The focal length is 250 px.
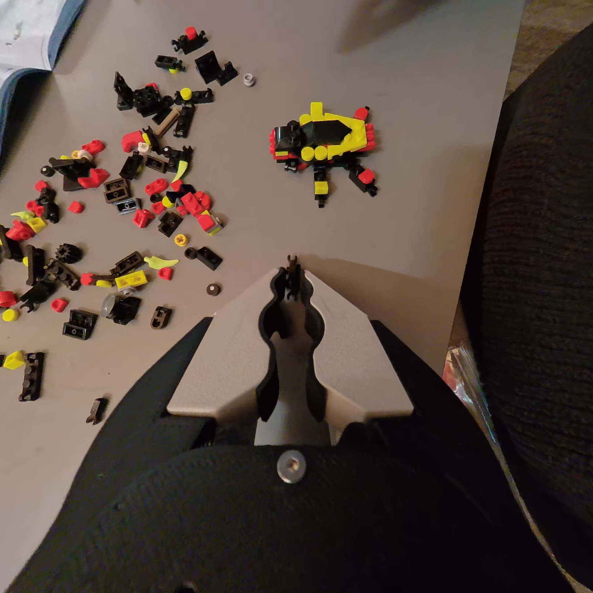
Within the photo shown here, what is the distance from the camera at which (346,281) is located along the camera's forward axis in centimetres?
15.6

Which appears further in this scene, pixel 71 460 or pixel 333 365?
pixel 71 460

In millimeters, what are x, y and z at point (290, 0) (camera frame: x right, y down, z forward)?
(-5, -240, 202)

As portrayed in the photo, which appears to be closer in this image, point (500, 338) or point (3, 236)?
point (500, 338)

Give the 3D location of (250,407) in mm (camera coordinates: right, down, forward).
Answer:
(-12, 30, 67)

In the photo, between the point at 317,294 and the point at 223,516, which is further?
the point at 317,294

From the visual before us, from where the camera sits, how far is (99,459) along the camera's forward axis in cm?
5.4

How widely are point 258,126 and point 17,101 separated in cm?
20.2

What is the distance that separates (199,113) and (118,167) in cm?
7.2

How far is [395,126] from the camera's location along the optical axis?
174 millimetres

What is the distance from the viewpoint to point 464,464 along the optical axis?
5.4 cm

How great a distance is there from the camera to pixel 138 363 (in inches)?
6.07

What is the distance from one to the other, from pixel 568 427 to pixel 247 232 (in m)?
0.19

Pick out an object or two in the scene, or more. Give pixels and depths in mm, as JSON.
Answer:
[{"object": "half-built model", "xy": [327, 141], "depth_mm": 151}, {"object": "table", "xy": [401, 224], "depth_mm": 160}]

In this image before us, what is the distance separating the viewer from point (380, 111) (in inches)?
6.97

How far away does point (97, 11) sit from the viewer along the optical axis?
215mm

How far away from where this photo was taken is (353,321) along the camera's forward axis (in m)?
0.10

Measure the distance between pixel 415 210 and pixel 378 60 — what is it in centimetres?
12.3
